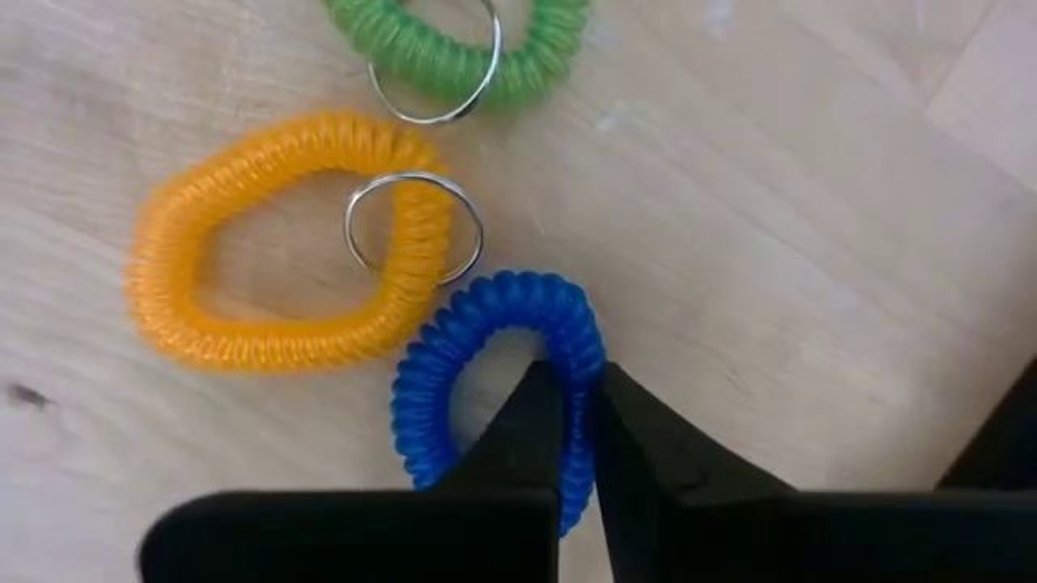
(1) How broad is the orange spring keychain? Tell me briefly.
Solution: The orange spring keychain has a width of 0.053 m.
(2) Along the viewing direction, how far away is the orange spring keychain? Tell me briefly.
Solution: The estimated depth of the orange spring keychain from the camera is 0.083 m.
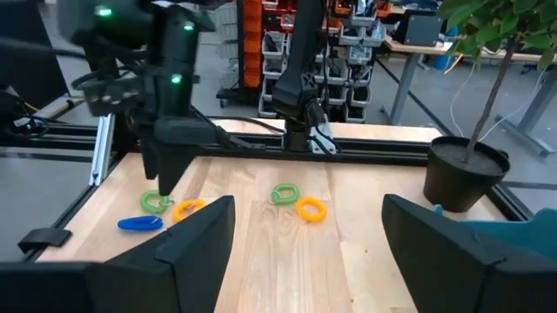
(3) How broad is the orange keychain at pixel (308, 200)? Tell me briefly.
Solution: The orange keychain at pixel (308, 200) has a width of 0.055 m.
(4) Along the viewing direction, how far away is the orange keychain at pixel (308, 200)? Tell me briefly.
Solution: The estimated depth of the orange keychain at pixel (308, 200) from the camera is 0.490 m.
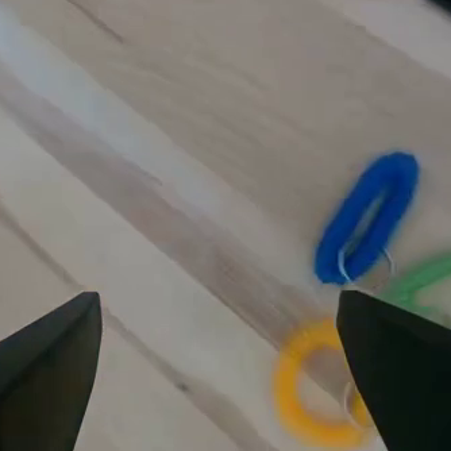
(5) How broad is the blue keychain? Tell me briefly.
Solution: The blue keychain has a width of 0.024 m.
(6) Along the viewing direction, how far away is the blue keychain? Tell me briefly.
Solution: The estimated depth of the blue keychain from the camera is 0.189 m.
